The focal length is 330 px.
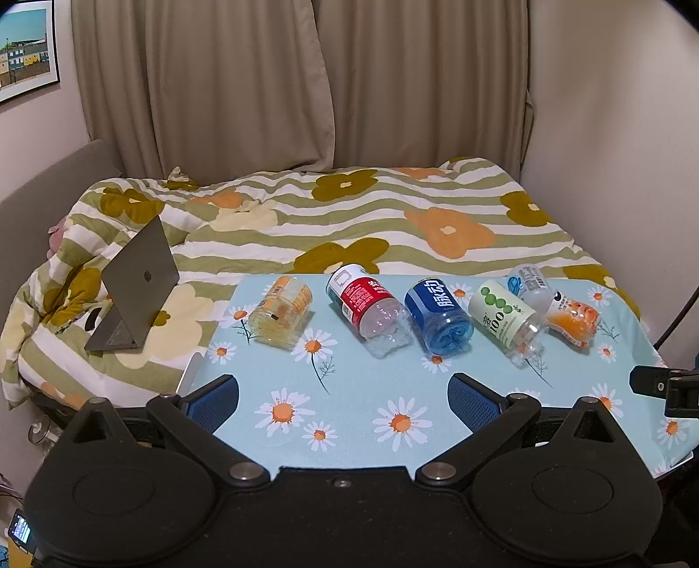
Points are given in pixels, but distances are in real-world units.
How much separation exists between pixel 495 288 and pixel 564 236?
2.375ft

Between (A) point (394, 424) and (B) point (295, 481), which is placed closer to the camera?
(B) point (295, 481)

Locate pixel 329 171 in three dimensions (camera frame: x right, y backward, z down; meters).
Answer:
(-0.057, -1.361, -0.585)

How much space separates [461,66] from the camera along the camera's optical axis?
44.42 inches

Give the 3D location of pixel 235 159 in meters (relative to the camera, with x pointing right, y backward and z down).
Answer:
(-0.520, -1.418, -0.698)

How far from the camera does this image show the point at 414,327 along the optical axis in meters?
0.438

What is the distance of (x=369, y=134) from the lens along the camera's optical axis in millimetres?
1394

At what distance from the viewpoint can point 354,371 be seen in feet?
1.279

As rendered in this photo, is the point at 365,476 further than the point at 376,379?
No

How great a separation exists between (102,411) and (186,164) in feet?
5.760

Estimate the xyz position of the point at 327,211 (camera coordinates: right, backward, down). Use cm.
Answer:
(-5.1, -109.3, -31.5)

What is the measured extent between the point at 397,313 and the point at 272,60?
127.6cm

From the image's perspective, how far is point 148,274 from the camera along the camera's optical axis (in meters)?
0.699

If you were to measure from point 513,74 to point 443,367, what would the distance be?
1467 millimetres

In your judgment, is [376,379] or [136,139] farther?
[136,139]

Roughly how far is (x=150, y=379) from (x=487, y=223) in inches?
42.11

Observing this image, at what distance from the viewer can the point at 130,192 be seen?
1027mm

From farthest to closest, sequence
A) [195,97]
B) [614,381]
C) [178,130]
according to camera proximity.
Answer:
[178,130] > [195,97] > [614,381]

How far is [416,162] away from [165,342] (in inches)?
54.01

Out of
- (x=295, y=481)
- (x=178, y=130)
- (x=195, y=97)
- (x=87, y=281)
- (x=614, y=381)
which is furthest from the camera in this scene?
(x=178, y=130)

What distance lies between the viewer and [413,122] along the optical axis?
4.412ft

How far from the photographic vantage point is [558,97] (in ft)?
2.944

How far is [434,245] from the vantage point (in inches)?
35.19
